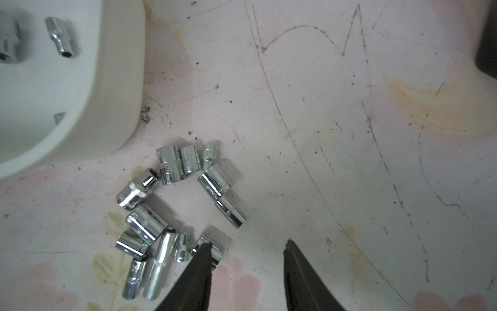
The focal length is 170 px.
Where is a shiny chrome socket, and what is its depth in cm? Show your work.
Position in the image: (168, 153)
Edge pixels: (160, 166), (181, 162)
Size in pixels = sqrt((181 - 160)^2 + (166 - 162)^2) = 21 px
Physical size ≈ 1.5 cm
Distance from the camera = focal length * physical size / size in pixels = 170 * 1.5 / 21 = 12.1 cm
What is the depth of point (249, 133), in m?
0.147
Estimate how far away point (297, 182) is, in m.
0.147
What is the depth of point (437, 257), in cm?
14.9
